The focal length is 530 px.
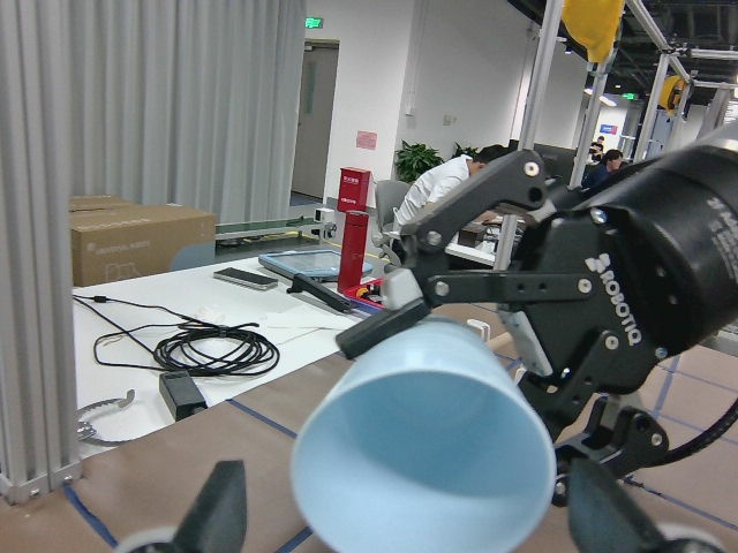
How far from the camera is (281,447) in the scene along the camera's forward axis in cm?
66.5

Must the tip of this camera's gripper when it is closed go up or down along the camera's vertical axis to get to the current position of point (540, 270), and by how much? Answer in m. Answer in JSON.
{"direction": "up", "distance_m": 0.061}

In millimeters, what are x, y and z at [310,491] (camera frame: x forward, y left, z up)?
(195, 23, -79)

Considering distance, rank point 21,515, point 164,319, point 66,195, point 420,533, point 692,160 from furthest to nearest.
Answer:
point 164,319, point 21,515, point 66,195, point 692,160, point 420,533

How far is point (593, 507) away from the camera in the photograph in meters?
0.13

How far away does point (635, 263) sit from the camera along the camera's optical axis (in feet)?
0.80

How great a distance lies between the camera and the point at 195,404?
2.381ft

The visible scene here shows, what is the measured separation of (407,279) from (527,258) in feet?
0.19

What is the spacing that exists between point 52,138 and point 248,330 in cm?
65.4

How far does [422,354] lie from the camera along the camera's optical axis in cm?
18.1

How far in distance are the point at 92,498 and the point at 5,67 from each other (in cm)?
39.6

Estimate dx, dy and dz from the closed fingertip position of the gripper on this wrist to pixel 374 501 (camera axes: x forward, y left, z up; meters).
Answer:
(0.052, 0.012, -0.032)

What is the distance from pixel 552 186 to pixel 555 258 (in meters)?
0.04

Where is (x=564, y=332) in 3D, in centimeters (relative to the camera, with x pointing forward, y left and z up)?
(24.2, -8.7, -2.6)

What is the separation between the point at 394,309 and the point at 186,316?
914 millimetres

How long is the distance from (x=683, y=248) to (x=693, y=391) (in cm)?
98.2

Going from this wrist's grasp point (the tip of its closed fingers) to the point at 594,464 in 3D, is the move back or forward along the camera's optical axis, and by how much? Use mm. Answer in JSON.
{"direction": "back", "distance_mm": 22}

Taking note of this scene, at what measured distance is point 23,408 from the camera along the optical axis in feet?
1.54

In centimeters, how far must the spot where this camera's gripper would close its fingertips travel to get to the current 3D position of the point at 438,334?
6.2

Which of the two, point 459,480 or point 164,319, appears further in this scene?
point 164,319

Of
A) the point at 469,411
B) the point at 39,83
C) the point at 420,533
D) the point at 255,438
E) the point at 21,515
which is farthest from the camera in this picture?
the point at 255,438

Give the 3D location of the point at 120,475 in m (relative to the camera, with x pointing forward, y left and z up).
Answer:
(0.563, 0.268, -0.211)

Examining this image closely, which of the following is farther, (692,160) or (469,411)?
(692,160)

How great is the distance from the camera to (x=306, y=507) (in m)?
0.19

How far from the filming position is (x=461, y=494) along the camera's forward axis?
21.4 centimetres

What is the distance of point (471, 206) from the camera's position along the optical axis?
0.23 m
